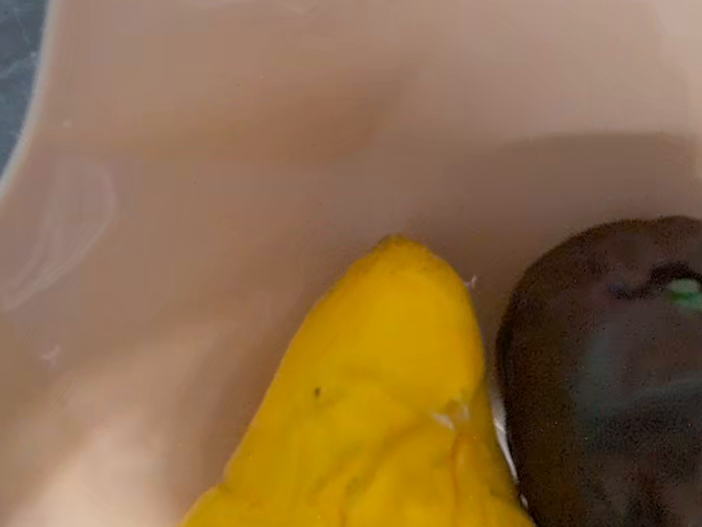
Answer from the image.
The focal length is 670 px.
camera depth of the surface at (x=295, y=308) - 4.8 in
range to the surface at (x=91, y=117) - 3.3 in
estimated depth of the surface at (x=415, y=251) - 4.2 in
depth of the surface at (x=132, y=432) - 4.7 in
farther target (the surface at (x=143, y=45), the surface at (x=100, y=460)) - the surface at (x=100, y=460)
the surface at (x=91, y=117) → the surface at (x=132, y=432) length - 2.2 in
